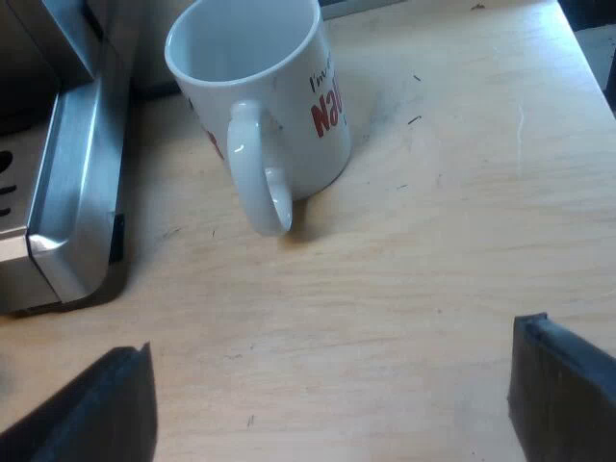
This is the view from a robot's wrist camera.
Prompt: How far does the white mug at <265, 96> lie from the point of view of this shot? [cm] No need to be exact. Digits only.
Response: 28

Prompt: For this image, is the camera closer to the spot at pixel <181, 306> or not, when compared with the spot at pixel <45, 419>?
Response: No.

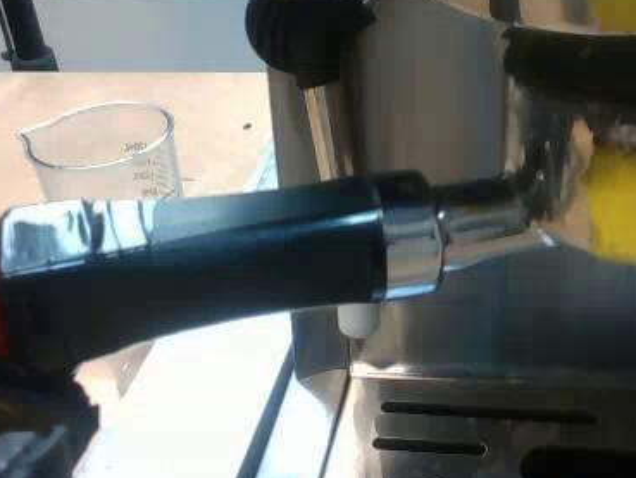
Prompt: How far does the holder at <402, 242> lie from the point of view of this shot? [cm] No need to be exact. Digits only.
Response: 21

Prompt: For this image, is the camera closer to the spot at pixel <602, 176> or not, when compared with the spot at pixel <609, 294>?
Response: Yes.

